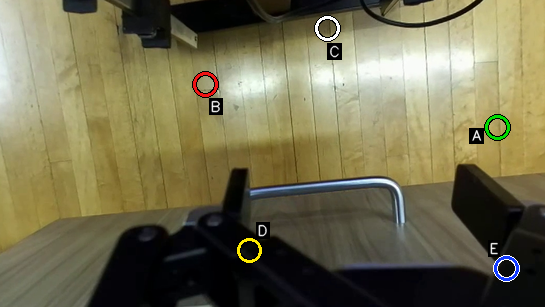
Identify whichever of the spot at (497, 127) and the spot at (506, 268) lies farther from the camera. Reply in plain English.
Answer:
I'd go with the spot at (497, 127).
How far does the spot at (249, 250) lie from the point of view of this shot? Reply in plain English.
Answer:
It's about 9.5 centimetres away.
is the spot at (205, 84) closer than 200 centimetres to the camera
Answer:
Yes
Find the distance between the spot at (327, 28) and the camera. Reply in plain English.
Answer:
Approximately 92.0 centimetres.
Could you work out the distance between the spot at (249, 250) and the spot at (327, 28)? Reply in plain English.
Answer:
It comes to 90.1 centimetres.
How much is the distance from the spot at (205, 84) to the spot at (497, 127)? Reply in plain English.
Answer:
Looks like 75.0 centimetres.
